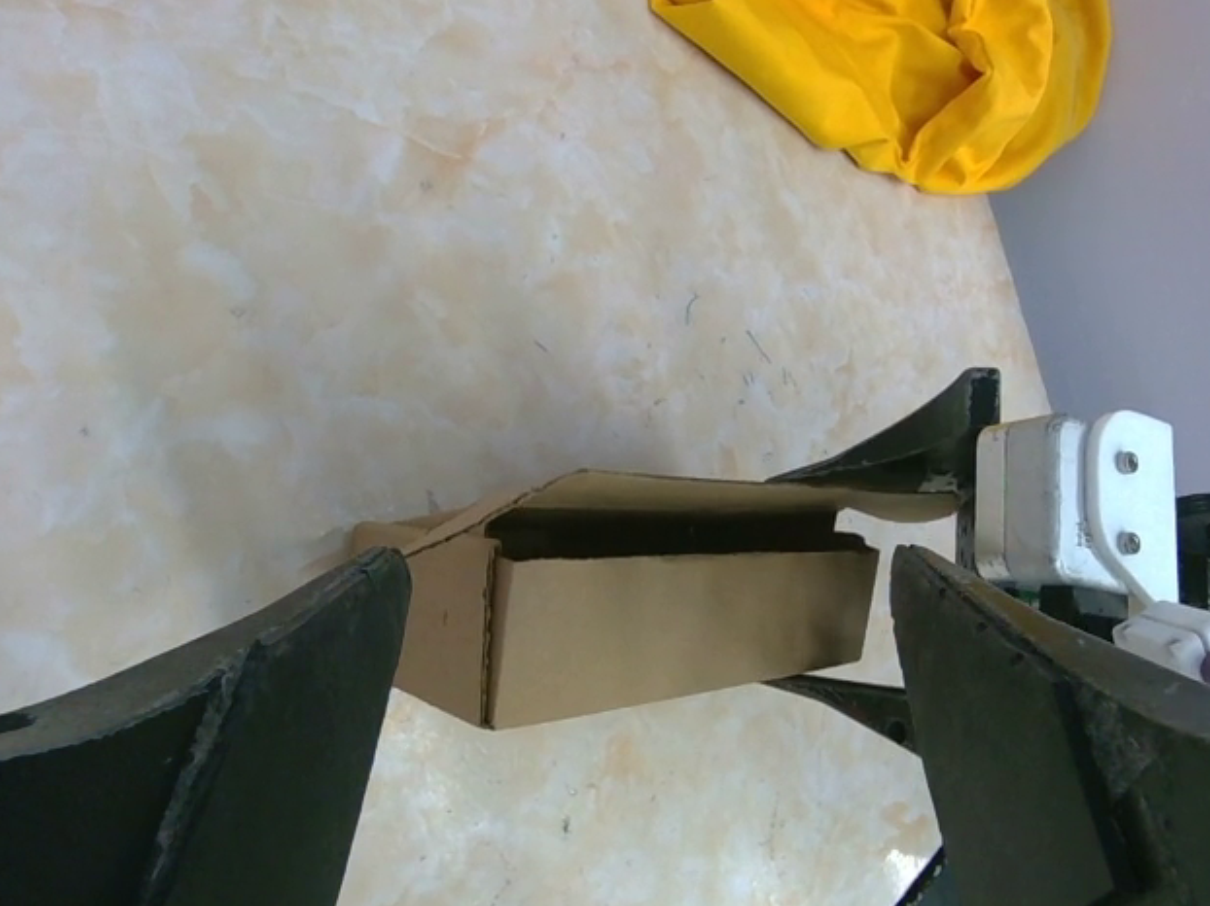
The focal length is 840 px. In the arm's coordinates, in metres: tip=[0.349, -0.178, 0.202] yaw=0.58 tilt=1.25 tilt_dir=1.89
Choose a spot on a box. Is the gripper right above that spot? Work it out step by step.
Box: at (623, 590)
Where the gripper would land: (308, 634)
Gap right in the picture ≈ 0.059 m
Gap up in the picture ≈ 0.010 m
Picture right, in the arm's axes = (cos(yaw), sin(yaw)) = (cos(0.58), sin(0.58)) = (0.836, 0.548)
Picture up, in the arm's axes = (-sin(yaw), cos(yaw)) = (-0.548, 0.836)
Move = gap right × picture right + gap up × picture up = 0.059 × (0.836, 0.548) + 0.010 × (-0.548, 0.836) = (0.044, 0.041) m
New position = tip + move = (0.349, -0.178) + (0.044, 0.041) = (0.393, -0.137) m
Length of the move = √(0.044² + 0.041²) = 0.060 m
Lined up (within 0.02 m)? 0.060 ≥ 0.02, so no
